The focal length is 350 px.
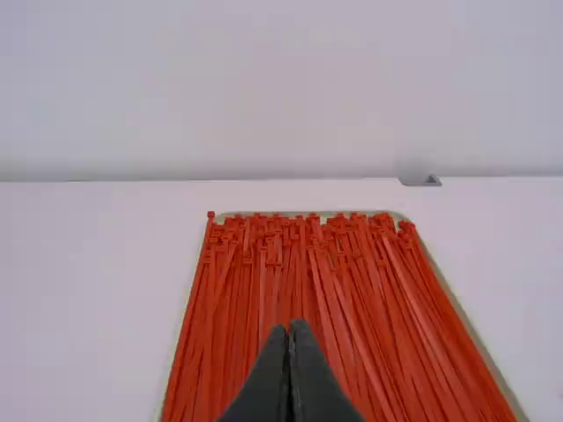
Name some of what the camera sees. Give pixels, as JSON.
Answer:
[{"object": "cable ties", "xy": [353, 299]}]

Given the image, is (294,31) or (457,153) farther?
(457,153)

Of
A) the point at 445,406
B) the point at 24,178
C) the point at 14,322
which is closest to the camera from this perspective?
the point at 445,406

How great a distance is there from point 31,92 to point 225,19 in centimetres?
30.2

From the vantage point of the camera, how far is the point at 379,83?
1.704ft

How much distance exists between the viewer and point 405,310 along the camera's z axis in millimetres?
321

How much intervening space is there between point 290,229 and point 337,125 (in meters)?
0.216

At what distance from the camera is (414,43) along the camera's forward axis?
491 millimetres

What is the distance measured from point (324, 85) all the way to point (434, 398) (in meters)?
0.427

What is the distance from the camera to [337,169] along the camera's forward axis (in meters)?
0.591

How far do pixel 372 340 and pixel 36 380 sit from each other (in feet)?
0.898

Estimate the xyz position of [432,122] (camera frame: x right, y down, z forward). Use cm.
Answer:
(24.6, -14.4, 55.4)

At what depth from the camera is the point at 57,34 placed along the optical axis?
467mm

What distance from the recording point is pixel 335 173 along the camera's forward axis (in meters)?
0.594

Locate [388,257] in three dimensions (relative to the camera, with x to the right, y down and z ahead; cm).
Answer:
(12.0, 5.2, 38.3)

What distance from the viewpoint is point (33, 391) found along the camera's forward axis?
266mm

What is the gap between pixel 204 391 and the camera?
25.8 cm

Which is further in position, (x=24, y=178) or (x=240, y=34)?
(x=24, y=178)
